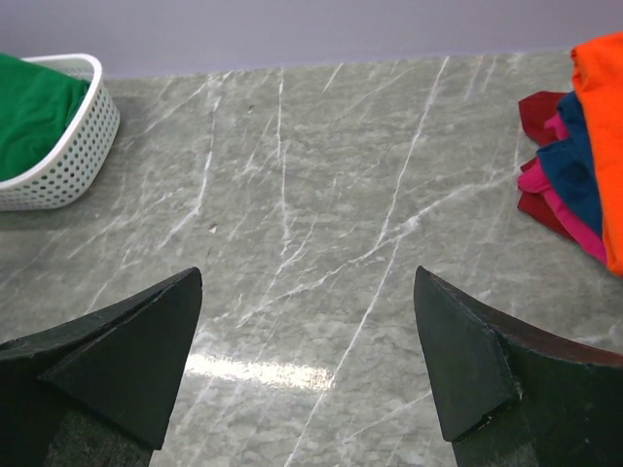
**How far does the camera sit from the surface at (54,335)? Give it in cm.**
8.3 cm

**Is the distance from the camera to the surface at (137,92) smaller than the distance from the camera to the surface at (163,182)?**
no

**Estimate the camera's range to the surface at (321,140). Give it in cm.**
49.7 cm

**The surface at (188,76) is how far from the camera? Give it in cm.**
61.9 cm

